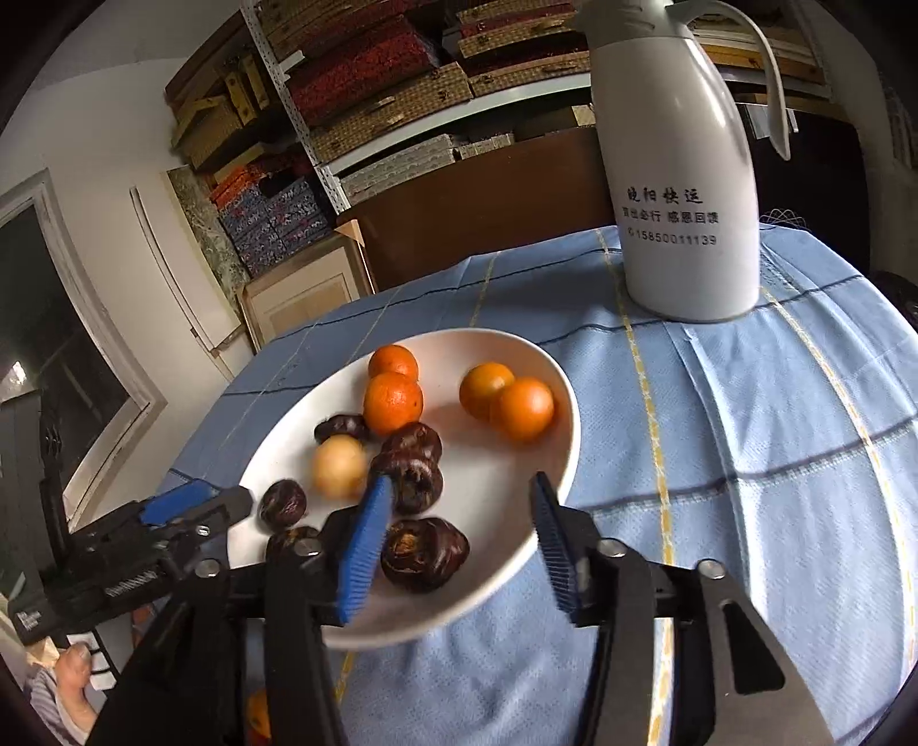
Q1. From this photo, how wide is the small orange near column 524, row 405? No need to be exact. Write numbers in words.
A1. Four centimetres.

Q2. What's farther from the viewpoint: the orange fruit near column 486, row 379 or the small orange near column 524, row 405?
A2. The orange fruit.

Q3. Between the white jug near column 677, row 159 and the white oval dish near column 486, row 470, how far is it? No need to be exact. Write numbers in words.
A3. Twenty-five centimetres.

